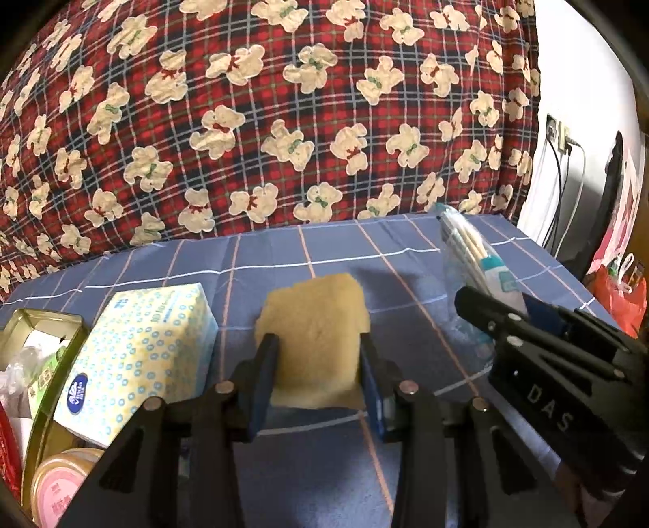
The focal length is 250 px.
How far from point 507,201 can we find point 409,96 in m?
0.312

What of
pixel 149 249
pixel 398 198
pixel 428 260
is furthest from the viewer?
pixel 398 198

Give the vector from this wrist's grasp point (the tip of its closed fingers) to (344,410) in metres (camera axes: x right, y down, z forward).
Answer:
(0.018, 0.051, 0.015)

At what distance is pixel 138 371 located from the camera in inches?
4.01

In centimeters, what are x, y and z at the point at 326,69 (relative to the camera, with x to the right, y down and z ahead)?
(1.2, -27.5, 24.2)

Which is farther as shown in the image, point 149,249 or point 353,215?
point 353,215

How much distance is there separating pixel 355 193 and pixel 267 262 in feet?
0.601

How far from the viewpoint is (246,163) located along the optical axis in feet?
0.991

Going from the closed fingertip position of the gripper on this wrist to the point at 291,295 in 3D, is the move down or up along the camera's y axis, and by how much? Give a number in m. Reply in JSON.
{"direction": "up", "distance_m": 0.025}

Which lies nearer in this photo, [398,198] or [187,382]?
[187,382]

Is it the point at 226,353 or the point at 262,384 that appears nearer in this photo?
the point at 262,384

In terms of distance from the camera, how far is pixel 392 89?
273mm

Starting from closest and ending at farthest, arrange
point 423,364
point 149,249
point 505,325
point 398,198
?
point 505,325, point 423,364, point 149,249, point 398,198

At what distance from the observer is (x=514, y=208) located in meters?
0.407

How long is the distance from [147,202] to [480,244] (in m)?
0.392

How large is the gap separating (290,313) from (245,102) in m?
0.277

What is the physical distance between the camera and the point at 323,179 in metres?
0.348

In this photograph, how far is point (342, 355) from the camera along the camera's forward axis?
9.9 centimetres

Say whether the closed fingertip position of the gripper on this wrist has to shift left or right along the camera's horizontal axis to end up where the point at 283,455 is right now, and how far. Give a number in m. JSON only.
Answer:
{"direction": "left", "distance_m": 0.020}

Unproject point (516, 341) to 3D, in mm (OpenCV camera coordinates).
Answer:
(70, 22, 64)

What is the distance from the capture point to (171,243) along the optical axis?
32.4 centimetres

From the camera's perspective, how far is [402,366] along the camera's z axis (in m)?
0.172

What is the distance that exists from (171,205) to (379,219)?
0.321 m

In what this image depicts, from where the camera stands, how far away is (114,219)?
0.279 meters

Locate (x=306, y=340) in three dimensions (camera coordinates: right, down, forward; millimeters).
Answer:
(-5, 29, 111)

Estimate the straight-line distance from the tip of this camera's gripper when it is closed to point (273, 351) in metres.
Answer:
0.031

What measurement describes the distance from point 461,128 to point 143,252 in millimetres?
559
